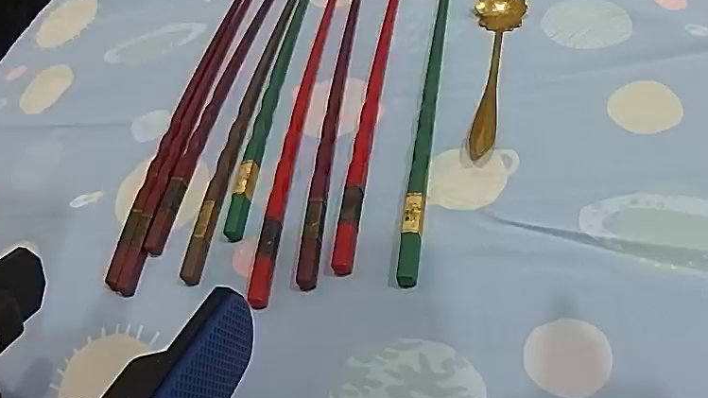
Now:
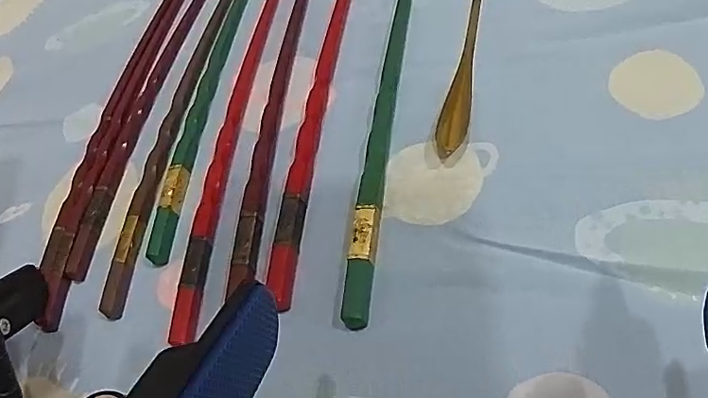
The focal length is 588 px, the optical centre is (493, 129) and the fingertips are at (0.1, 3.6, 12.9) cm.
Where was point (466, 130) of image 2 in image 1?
[493, 139]
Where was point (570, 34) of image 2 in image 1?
[577, 67]
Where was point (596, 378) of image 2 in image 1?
[597, 324]
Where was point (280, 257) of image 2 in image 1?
[344, 233]
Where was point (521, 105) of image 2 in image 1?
[537, 122]
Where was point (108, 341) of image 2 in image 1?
[186, 303]
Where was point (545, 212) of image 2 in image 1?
[557, 201]
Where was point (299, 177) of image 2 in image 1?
[357, 172]
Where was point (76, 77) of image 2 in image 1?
[137, 86]
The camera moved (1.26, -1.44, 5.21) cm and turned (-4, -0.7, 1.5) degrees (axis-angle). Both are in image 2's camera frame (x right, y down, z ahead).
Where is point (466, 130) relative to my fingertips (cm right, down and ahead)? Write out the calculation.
Match in image 1: (493, 139)
Lens distortion: small
Without the rotation = (493, 139) rotated by (4, 0.7, -1.5) degrees = (500, 98)
Disparity in x = 500 - 466 = 34 px
Pixels from centre = 500 - 493 = 7 px
Depth = (focal length × move right - pixels from centre × move ahead) / disparity = (588 × 1.26 - 7 × 5.21) / 34 = (740.88 - 36.47) / 34 = 704.41 / 34 = 20.7 cm
Right of the camera = (x - centre x) × depth / focal length = (466 - 493) × 20.7 / 588 = -1.0 cm
Down from the camera = (y - centre y) × depth / focal length = (130 - 129) × 20.7 / 588 = 0.0 cm
Offset = (right, down, depth) - fingertips = (-1.0, 0.0, 20.7) - (0.1, 3.6, 12.9) = (-1.1, -3.6, 7.8) cm
Between the fingers? no
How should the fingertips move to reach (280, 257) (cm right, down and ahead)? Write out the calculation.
Match in image 1: (344, 233)
Lens distortion: too large to triangulate
Depth ≈ 17.6 cm
Right of the camera ≈ -6.8 cm
Down from the camera ≈ 4.1 cm
Offset = (right, down, depth) - fingertips = (-6.8, 4.1, 17.6) - (0.1, 3.6, 12.9) = (-6.9, 0.5, 4.7) cm
Between the fingers? no
